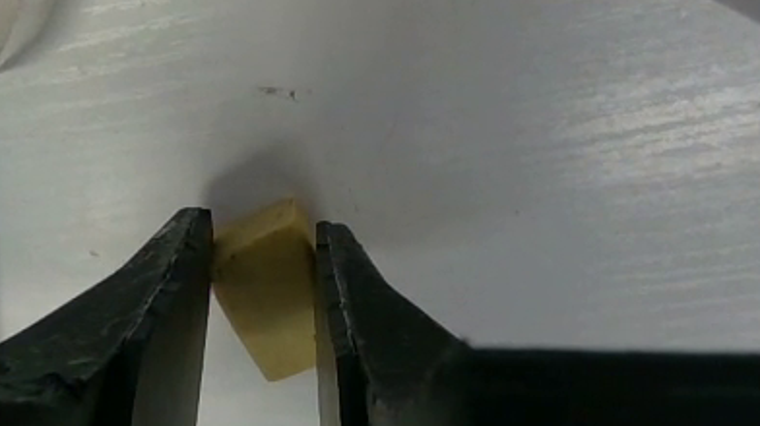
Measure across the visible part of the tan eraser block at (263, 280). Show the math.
Real size ≈ 3.5 cm
Endpoints: (261, 211), (268, 379)
Apparent size = √((268 − 261)² + (379 − 211)²) = 168 px
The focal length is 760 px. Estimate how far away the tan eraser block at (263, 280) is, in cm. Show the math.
Distance = focal length × real size / apparent size = 760 × 3.5 / 168 = 15.8 cm
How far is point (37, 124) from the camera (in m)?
0.15
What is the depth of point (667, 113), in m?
0.14
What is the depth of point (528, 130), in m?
0.15
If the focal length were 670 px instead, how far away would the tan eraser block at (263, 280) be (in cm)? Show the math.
Distance = focal length × real size / apparent size = 670 × 3.5 / 168 = 14.0 cm
